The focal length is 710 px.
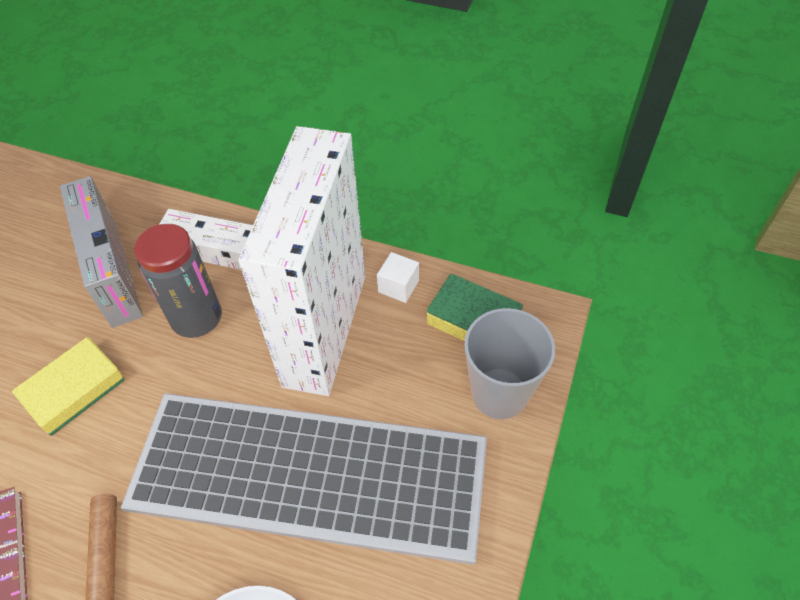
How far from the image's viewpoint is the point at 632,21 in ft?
8.108

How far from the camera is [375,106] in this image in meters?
2.245

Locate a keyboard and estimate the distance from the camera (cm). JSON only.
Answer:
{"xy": [312, 477], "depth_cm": 72.1}

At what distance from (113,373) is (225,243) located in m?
0.203

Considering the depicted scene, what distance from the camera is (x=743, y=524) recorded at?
148.1 centimetres

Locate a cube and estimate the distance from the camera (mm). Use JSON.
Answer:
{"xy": [398, 277], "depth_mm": 837}

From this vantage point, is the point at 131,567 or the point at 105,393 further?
the point at 105,393

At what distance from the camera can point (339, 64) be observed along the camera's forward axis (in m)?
2.368

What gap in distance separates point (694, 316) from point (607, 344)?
9.59 inches

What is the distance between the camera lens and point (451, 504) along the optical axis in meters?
0.703

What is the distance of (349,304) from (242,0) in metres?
2.148

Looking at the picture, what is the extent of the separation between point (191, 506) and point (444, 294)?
359 millimetres

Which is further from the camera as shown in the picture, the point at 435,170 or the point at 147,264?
the point at 435,170

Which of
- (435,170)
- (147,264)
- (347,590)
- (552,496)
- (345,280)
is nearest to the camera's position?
(347,590)

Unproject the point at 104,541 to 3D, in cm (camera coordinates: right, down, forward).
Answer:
(-28.5, 23.3, 68.2)

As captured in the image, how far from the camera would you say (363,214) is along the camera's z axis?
6.525ft

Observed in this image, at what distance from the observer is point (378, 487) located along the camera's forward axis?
28.24 inches

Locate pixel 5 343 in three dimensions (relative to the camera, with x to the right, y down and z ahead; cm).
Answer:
(-46.9, 5.2, 84.0)

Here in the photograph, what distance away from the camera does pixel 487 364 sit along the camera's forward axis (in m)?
0.791
